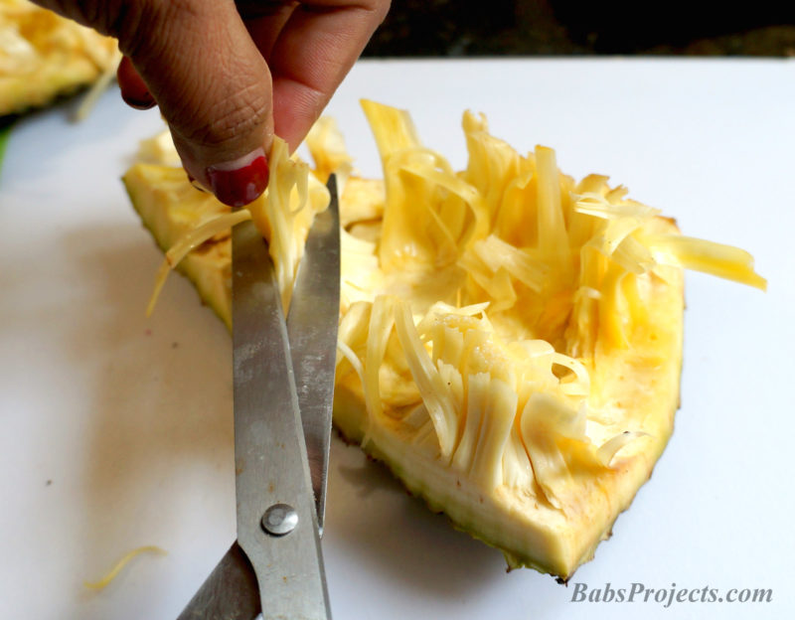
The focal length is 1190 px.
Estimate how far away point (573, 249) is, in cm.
31.3
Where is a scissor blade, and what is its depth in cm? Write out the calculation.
Pixel: (317, 339)
Endpoints: (320, 533), (332, 175)
Size in pixels = sqrt((332 - 320)**2 + (533 - 175)**2) = 358 px
True size ~ 9.1 cm
Distance = focal length * true size / size in pixels = 1190 * 9.1 / 358 = 30.2 cm
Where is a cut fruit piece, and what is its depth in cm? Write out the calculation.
Pixel: (493, 331)
Endpoints: (135, 167), (657, 455)
Size in pixels = sqrt((657 - 135)**2 + (455 - 167)**2) = 596 px
True size ~ 15.0 cm
Distance = focal length * true size / size in pixels = 1190 * 15.0 / 596 = 29.9 cm
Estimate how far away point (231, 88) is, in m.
0.265
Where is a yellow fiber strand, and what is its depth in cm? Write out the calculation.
Pixel: (121, 566)
Endpoints: (86, 587), (158, 546)
Size in pixels = sqrt((158 - 86)**2 + (587 - 546)**2) = 83 px
True size ~ 2.0 cm
Distance = focal length * true size / size in pixels = 1190 * 2.0 / 83 = 28.7 cm
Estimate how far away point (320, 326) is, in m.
0.302
